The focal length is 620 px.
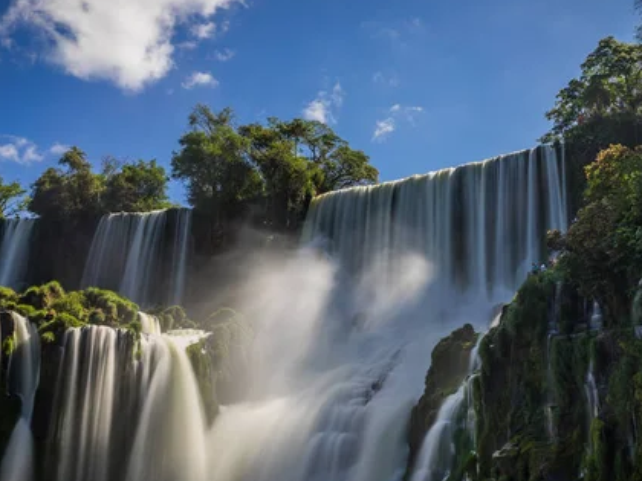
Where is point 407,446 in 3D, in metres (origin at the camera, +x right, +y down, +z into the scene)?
(2.22, 5.31, 15.68)

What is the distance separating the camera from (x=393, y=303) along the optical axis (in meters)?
29.1

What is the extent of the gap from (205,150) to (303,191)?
621 cm

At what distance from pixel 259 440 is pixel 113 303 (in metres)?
8.05

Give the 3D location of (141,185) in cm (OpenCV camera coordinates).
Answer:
(-1317, -403, 4664)

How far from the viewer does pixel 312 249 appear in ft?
109

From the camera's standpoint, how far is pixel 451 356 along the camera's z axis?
54.6 ft

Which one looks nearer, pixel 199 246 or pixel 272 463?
pixel 272 463

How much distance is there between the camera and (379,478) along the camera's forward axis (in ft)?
49.9

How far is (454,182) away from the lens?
95.4 ft

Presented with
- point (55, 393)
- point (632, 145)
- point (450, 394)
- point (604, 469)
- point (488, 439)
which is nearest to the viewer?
point (604, 469)

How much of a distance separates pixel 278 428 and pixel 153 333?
20.6ft

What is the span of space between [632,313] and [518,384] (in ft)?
9.39

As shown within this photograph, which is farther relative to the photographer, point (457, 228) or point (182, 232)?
point (182, 232)

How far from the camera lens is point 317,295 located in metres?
31.1

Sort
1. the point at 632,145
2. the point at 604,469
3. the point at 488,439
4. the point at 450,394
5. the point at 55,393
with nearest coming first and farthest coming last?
the point at 604,469
the point at 488,439
the point at 450,394
the point at 55,393
the point at 632,145

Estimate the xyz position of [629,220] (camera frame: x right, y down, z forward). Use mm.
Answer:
(6185, -402, 12124)

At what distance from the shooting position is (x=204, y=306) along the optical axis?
34.1 meters

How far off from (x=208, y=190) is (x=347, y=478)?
77.8ft

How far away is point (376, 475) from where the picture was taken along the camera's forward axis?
15.3 m

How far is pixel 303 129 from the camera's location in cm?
4032

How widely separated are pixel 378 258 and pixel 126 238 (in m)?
15.5

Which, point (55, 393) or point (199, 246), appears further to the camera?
point (199, 246)
